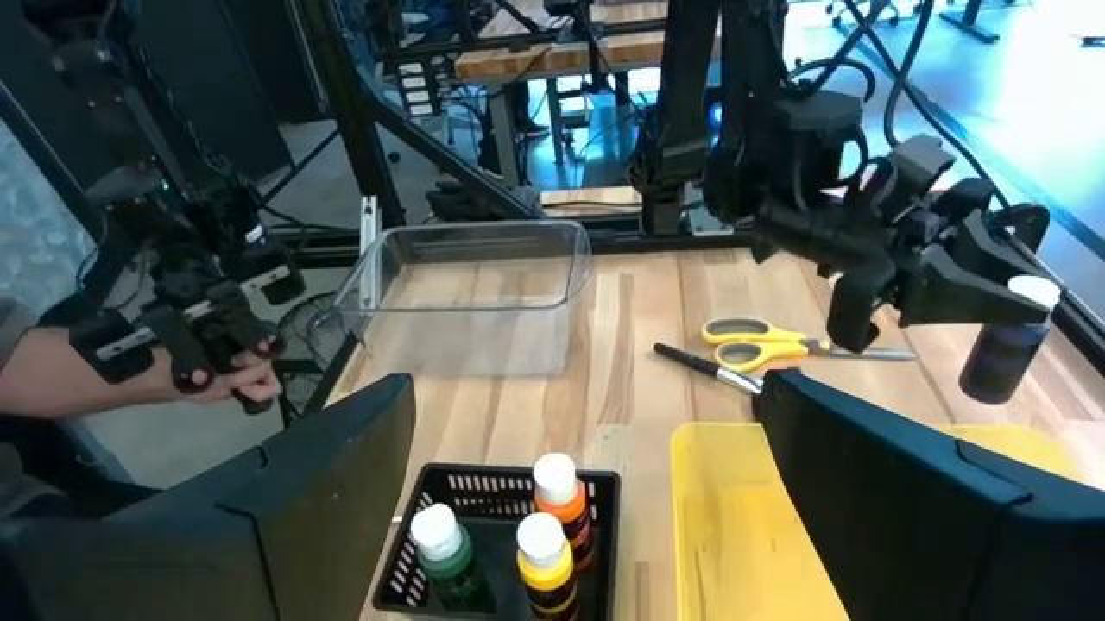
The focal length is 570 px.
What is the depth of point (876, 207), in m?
0.397
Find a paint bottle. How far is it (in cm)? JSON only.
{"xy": [546, 570], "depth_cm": 33.3}
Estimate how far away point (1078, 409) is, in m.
0.462
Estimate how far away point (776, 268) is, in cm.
66.5
